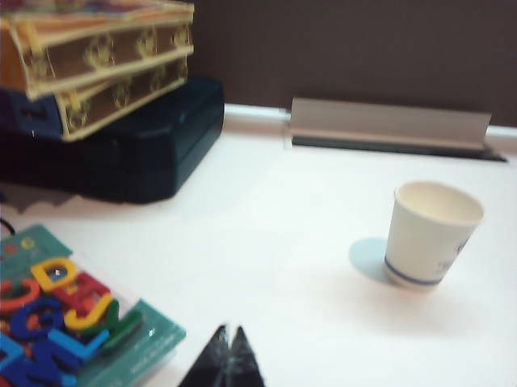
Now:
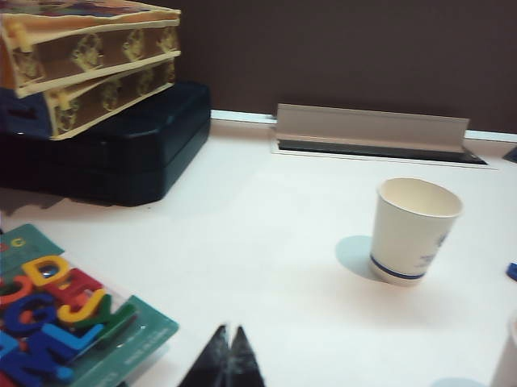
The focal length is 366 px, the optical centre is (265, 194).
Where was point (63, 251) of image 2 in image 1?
[71, 252]
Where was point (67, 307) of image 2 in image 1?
[74, 312]
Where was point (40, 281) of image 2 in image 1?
[48, 285]
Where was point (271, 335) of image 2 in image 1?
[280, 343]
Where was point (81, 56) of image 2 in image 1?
[93, 55]
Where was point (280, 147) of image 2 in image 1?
[294, 144]
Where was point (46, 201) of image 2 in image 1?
[58, 198]
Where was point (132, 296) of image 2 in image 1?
[140, 300]
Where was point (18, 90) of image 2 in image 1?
[30, 90]
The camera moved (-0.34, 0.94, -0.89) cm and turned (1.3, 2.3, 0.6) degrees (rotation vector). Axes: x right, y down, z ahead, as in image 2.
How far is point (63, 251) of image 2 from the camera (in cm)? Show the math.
Same point in image 1: (71, 252)
Lens distortion: small
With the camera's turn undone = (71, 252) rotated by (-1.3, -2.3, -0.6) degrees = (52, 264)
Disparity in y = 264 − 251 = 13 px
Pixels from centre = 264 − 194 = 70 px
Depth = (focal length × move down − pixels from centre × move ahead) / disparity = (366 × 0.94 − 70 × (-0.89)) / 13 = (344.04 − (-62.3)) / 13 = 406.34 / 13 = 31.3 cm
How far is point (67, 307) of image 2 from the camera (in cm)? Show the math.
Same point in image 1: (74, 312)
Lens distortion: small
With the camera's turn undone = (74, 312) rotated by (-1.3, -2.3, -0.6) degrees = (55, 326)
Disparity in y = 326 − 307 = 19 px
Pixels from centre = 326 − 194 = 132 px
Depth = (focal length × move down − pixels from centre × move ahead) / disparity = (366 × 0.94 − 132 × (-0.89)) / 19 = (344.04 − (-117.48)) / 19 = 461.52 / 19 = 24.3 cm
